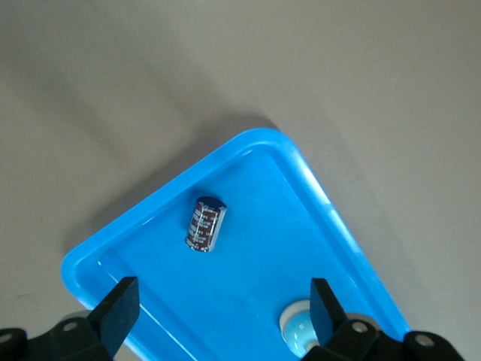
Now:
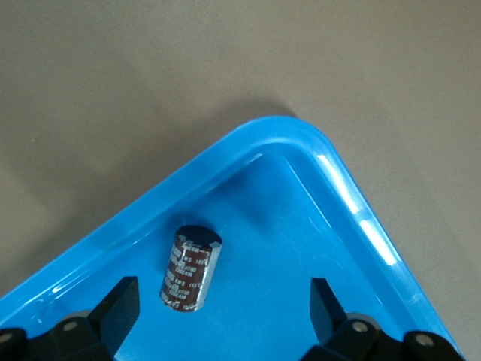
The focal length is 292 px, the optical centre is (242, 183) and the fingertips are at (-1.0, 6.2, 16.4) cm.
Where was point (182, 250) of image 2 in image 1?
[201, 211]
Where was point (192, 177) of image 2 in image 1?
[209, 166]
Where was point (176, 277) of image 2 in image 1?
[197, 228]
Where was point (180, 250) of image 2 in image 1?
[200, 211]
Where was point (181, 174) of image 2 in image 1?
[202, 163]
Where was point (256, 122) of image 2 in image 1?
[249, 131]
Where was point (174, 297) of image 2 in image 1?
[196, 242]
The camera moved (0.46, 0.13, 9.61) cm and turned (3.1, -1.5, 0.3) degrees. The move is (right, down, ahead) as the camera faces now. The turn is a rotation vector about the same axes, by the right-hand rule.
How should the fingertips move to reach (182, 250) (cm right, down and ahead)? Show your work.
In image 1: (201, 211)
Lens distortion: small
With the camera's turn undone = (201, 211) rotated by (-3.1, 1.5, -0.3) degrees = (209, 227)
Shift in x = 209 - 182 = 27 px
Pixels from centre = 209 - 242 = -33 px
Depth = (focal length × move right - pixels from centre × move ahead) / shift = (292 × 0.46 - (-33) × 9.61) / 27 = (134.32 - (-317.13)) / 27 = 451.45 / 27 = 16.7 cm
Right of the camera = (x - centre x) × depth / focal length = (182 - 242) × 16.7 / 292 = -3.4 cm
Down from the camera = (y - centre y) × depth / focal length = (250 - 183) × 16.7 / 292 = 3.8 cm
From the fingertips = (right, down, depth) - fingertips = (-3.4, 3.8, 16.7) - (-1.0, 6.2, 16.4) = (-2.4, -2.4, 0.3) cm
Between the fingers? no
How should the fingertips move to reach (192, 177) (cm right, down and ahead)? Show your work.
In image 1: (209, 166)
Lens distortion: small
With the camera's turn undone = (209, 166) rotated by (-3.1, 1.5, -0.3) degrees = (217, 182)
Shift in x = 217 - 192 = 25 px
Pixels from centre = 217 - 242 = -25 px
Depth = (focal length × move right - pixels from centre × move ahead) / shift = (292 × 0.46 - (-25) × 9.61) / 25 = (134.32 - (-240.25)) / 25 = 374.57 / 25 = 15.0 cm
Right of the camera = (x - centre x) × depth / focal length = (192 - 242) × 15.0 / 292 = -2.6 cm
Down from the camera = (y - centre y) × depth / focal length = (177 - 183) × 15.0 / 292 = -0.3 cm
From the fingertips = (right, down, depth) - fingertips = (-2.6, -0.3, 15.0) - (-1.0, 6.2, 16.4) = (-1.6, -6.5, -1.4) cm
Between the fingers? no
